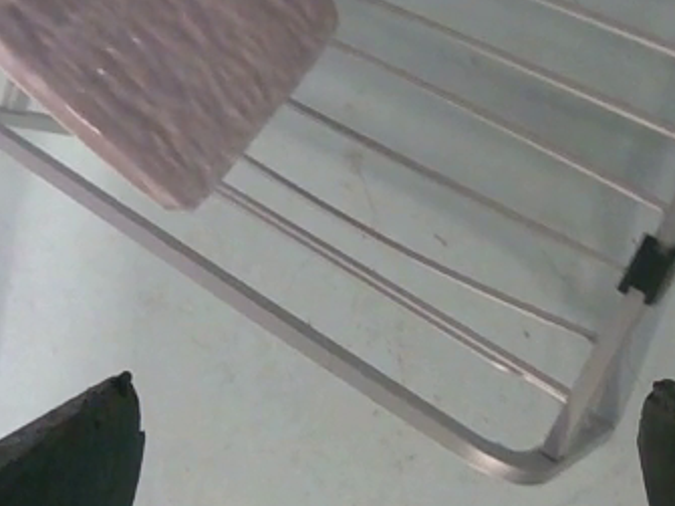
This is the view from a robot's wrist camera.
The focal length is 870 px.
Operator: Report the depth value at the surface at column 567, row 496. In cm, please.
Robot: 34.4 cm
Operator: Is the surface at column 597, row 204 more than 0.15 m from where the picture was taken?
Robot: yes
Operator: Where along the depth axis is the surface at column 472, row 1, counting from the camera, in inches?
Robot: 14.3 in
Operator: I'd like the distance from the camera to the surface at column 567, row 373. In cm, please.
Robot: 34.3 cm
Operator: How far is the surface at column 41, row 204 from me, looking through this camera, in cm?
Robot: 51.1 cm
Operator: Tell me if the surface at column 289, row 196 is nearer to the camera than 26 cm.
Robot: no
